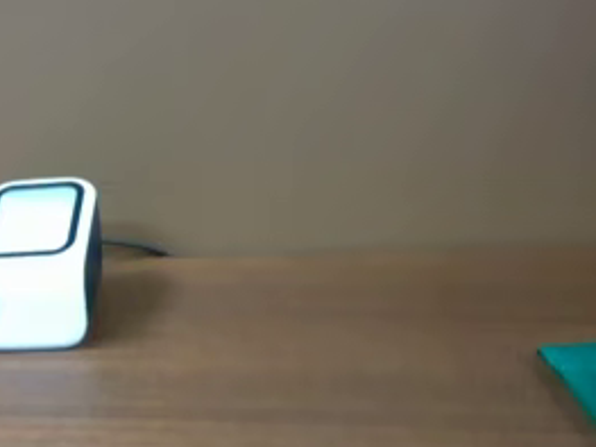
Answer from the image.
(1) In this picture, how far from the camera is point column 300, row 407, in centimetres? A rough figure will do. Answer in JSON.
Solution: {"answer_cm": 43}
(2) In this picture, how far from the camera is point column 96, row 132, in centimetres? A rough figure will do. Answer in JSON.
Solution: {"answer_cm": 59}
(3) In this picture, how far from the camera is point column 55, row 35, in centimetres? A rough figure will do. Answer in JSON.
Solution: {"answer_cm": 56}
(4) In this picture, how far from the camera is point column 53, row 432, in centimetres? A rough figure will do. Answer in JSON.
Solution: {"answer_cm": 40}
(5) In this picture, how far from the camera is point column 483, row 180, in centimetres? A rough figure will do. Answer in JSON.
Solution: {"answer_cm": 62}
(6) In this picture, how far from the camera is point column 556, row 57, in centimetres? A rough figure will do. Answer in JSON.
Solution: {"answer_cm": 59}
